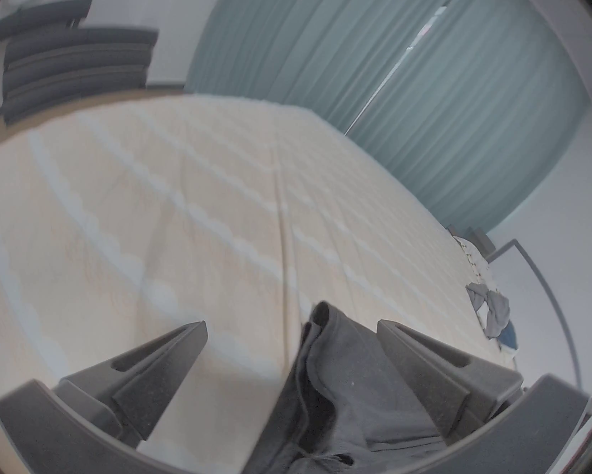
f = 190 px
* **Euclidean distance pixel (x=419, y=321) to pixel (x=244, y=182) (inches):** 13
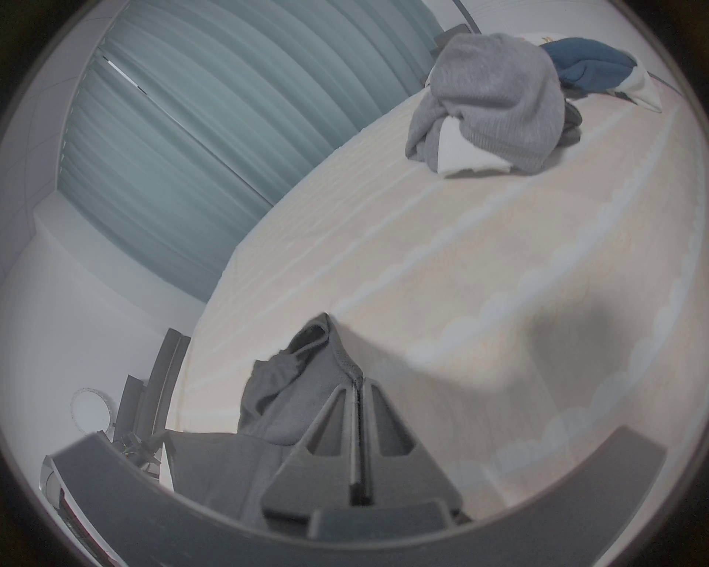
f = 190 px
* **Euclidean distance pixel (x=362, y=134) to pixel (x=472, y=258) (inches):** 33
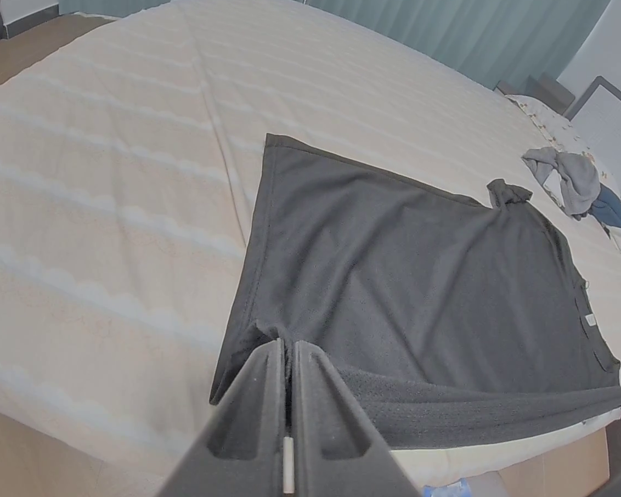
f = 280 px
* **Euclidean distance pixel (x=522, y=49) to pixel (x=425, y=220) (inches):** 75
